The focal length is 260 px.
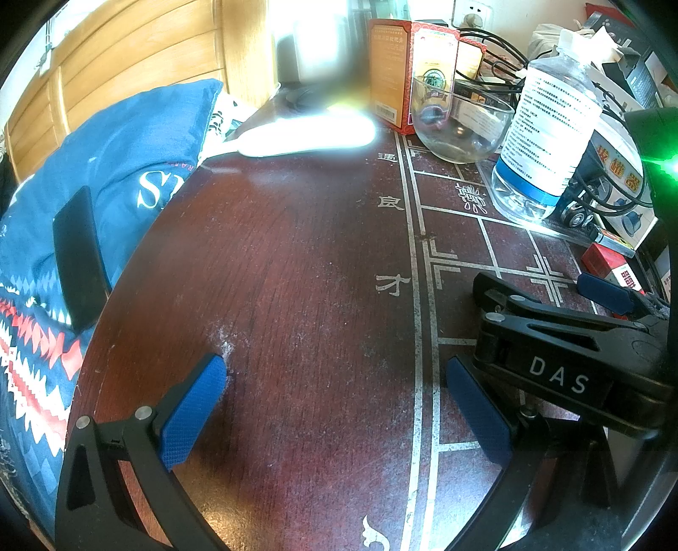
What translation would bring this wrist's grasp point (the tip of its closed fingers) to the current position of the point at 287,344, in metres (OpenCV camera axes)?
(-0.032, 0.006, 0.033)

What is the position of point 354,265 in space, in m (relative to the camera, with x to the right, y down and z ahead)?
(0.014, -0.013, 0.199)

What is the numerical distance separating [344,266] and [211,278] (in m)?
0.106

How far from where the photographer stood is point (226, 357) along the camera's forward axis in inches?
6.12

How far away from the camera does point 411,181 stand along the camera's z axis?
10.41 inches

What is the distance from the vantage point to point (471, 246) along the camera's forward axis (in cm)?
21.5

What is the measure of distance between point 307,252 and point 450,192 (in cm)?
17.5

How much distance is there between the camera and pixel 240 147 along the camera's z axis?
26.8 centimetres

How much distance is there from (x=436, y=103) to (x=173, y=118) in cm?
30.6

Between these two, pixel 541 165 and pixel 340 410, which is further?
pixel 541 165

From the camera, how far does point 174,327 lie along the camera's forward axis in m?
0.163

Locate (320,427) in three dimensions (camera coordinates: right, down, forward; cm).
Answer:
(-1.0, 8.5, 13.6)

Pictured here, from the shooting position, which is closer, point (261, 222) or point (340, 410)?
point (340, 410)

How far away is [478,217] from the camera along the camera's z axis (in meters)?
0.238

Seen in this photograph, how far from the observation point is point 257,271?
193mm

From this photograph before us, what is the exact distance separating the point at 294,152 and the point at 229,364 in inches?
9.71

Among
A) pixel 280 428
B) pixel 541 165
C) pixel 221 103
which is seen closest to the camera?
pixel 280 428

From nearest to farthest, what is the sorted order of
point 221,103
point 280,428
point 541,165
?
point 280,428
point 541,165
point 221,103

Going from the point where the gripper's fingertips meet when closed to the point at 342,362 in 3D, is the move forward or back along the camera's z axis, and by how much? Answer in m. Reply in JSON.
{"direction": "forward", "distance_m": 0.028}

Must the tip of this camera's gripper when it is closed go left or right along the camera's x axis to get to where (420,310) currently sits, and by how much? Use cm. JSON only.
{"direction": "right", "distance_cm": 6.0}

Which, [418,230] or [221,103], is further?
[221,103]

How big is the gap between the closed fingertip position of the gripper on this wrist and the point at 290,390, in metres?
0.045

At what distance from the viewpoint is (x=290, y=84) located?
49.2 cm

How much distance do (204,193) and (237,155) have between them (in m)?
0.080

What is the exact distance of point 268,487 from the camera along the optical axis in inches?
4.45

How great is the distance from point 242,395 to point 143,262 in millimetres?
158

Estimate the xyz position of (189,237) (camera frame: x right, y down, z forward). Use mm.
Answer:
(-136, -41, 210)
